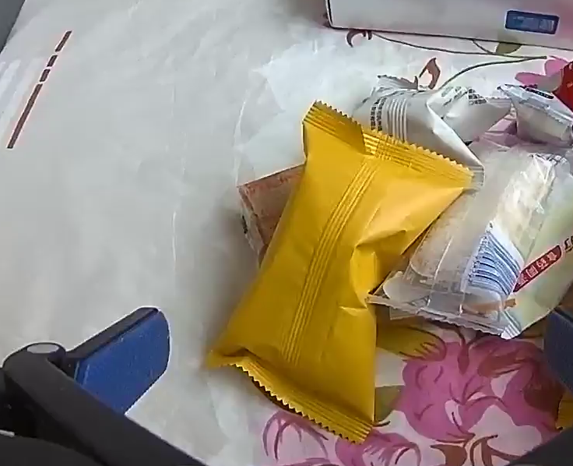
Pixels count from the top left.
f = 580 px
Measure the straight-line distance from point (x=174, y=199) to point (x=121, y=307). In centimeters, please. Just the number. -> 6.2
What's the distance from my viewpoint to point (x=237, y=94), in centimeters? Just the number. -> 32.5
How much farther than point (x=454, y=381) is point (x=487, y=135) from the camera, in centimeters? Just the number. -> 4.5
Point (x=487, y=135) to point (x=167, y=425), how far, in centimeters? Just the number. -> 19.8
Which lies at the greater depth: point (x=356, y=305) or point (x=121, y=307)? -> point (x=121, y=307)
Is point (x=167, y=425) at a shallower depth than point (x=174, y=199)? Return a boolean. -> true
